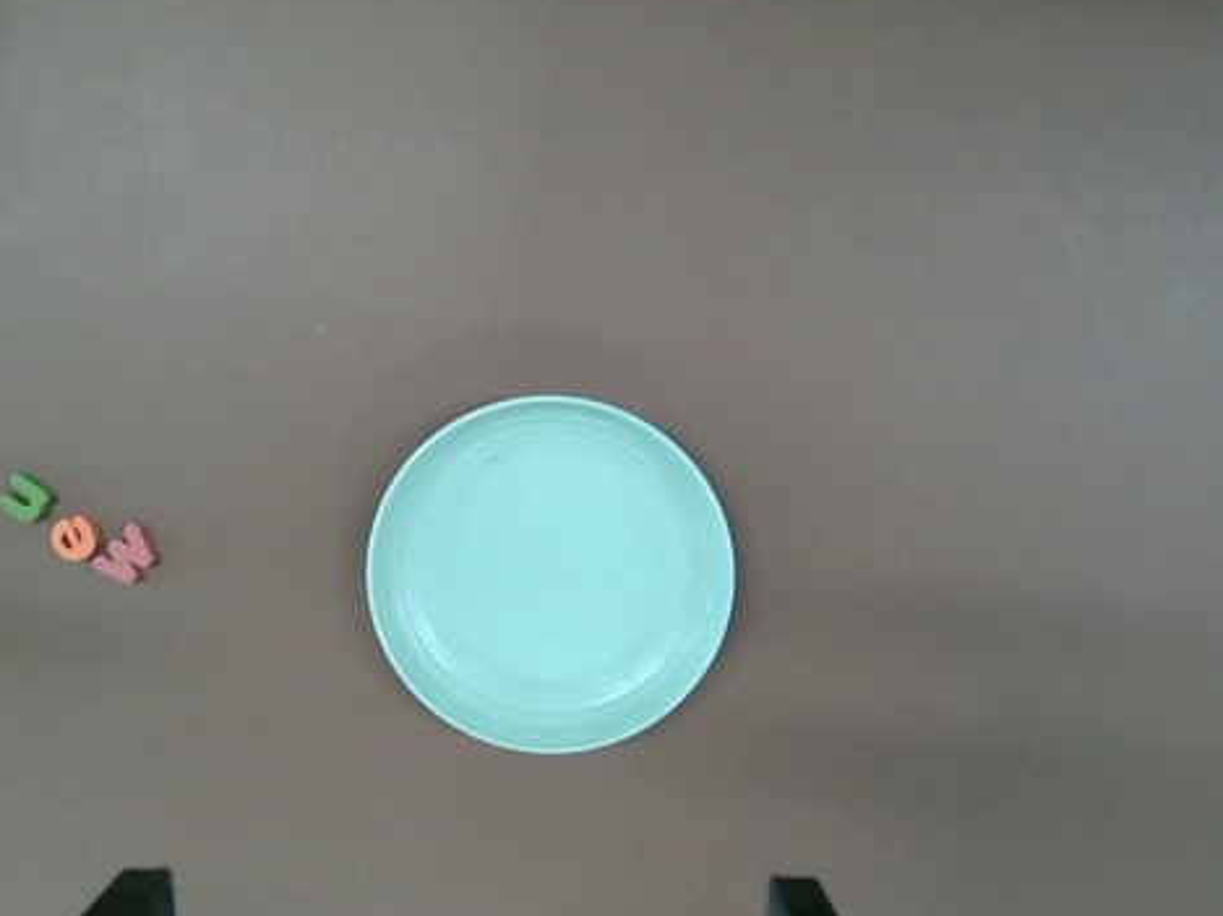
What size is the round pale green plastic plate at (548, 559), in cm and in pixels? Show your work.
Real size ≈ 19.8 cm
Edges: (368, 575), (734, 575)
Size in the image = 734 - 368 = 366 px
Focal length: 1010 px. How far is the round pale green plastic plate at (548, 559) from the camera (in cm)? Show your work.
Depth = focal length × real size / size in the image = 1010 × 19.8 / 366 = 54.6 cm
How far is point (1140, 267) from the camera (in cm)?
52.1
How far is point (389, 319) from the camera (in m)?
0.548
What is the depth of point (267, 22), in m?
0.523
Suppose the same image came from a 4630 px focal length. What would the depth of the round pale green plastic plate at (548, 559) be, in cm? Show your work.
Depth = focal length × real size / size in the image = 4630 × 19.8 / 366 = 250.5 cm
